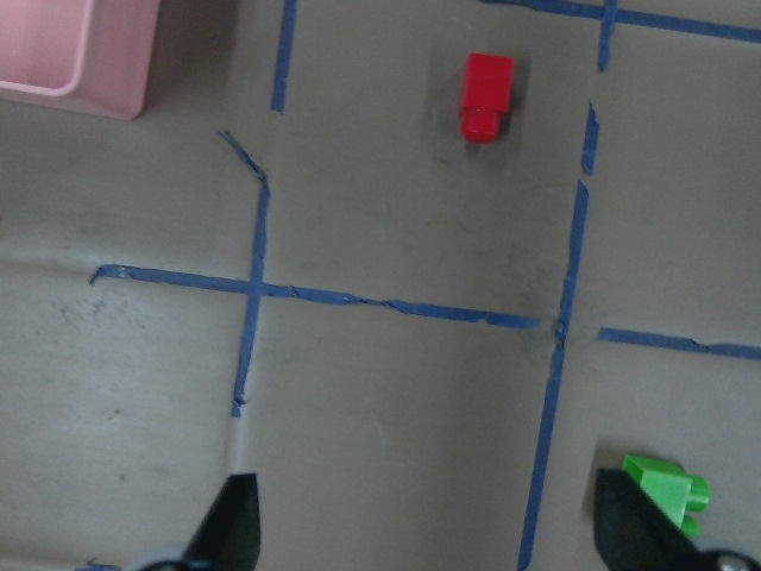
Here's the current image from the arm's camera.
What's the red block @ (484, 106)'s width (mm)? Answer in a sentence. The red block @ (484, 106) is approximately 32 mm in width.
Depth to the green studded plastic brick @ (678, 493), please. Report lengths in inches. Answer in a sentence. The depth of the green studded plastic brick @ (678, 493) is 15.7 in.
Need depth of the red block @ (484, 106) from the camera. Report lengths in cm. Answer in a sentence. The distance from the camera to the red block @ (484, 106) is 38.5 cm.
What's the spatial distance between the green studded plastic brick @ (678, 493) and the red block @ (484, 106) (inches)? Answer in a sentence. Measured point to point, the green studded plastic brick @ (678, 493) and the red block @ (484, 106) are 12.2 in apart.
